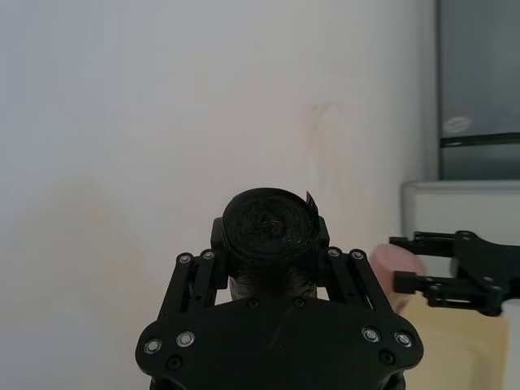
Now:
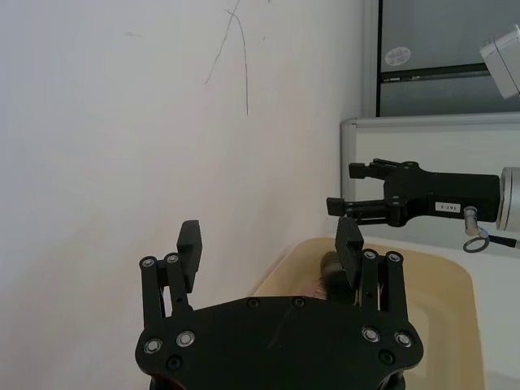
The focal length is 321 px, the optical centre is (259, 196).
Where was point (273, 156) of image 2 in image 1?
[337, 223]
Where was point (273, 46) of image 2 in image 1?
[338, 143]
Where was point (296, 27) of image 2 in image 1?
[357, 123]
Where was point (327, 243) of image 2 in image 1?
hidden
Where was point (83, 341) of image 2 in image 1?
hidden
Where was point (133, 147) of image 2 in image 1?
hidden
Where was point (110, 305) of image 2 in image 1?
hidden
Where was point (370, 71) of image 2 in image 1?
[431, 138]
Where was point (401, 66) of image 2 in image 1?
[462, 132]
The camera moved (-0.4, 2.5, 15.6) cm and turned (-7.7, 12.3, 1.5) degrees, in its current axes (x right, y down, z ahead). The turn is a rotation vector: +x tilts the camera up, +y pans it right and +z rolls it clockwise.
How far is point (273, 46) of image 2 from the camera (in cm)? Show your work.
In image 1: (338, 143)
Lens distortion: small
Without the rotation = (338, 143) rotated by (7.7, -12.3, -1.5) degrees = (267, 98)
Parallax in y = 98 - 46 = 52 px
Pixels from centre = 98 - 196 = -98 px
Depth = (focal length · move down - pixels from centre · move ahead) / parallax = (321 · 2.5 - (-98) · 15.6) / 52 = (802.5 - (-1528.8)) / 52 = 2331.3 / 52 = 44.8 cm
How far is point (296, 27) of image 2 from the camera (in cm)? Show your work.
In image 1: (357, 123)
Lens distortion: small
Without the rotation = (357, 123) rotated by (7.7, -12.3, -1.5) degrees = (285, 78)
Parallax in y = 78 - 27 = 51 px
Pixels from centre = 78 - 196 = -118 px
Depth = (focal length · move down - pixels from centre · move ahead) / parallax = (321 · 2.5 - (-118) · 15.6) / 51 = (802.5 - (-1840.8)) / 51 = 2643.3 / 51 = 51.8 cm
